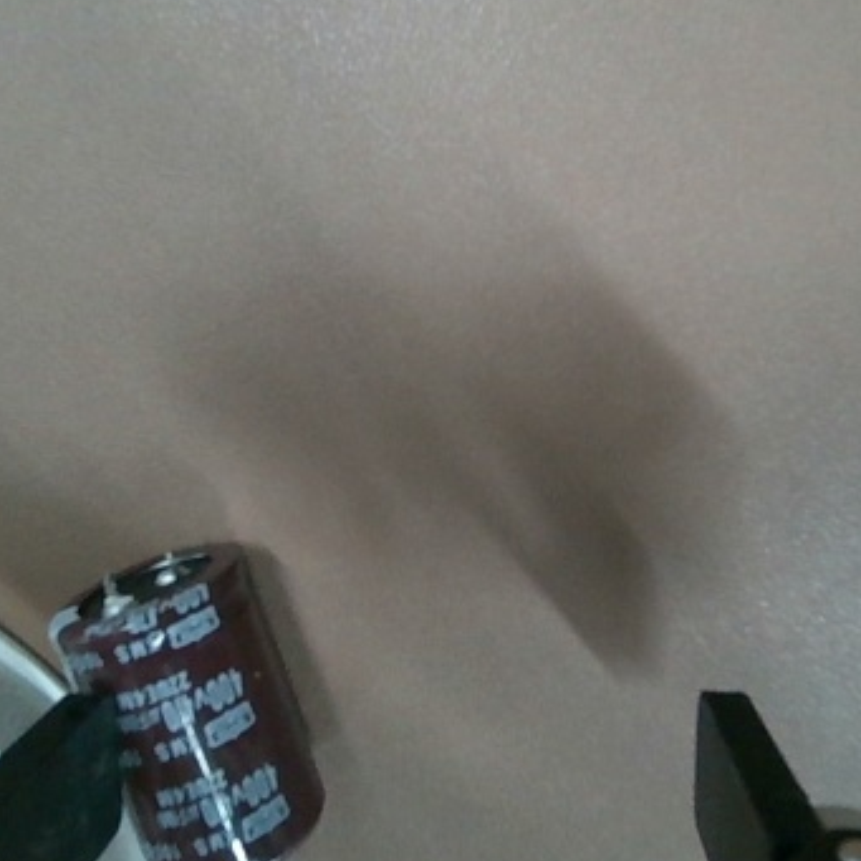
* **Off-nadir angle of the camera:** 16°
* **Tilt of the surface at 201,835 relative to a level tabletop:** 8°
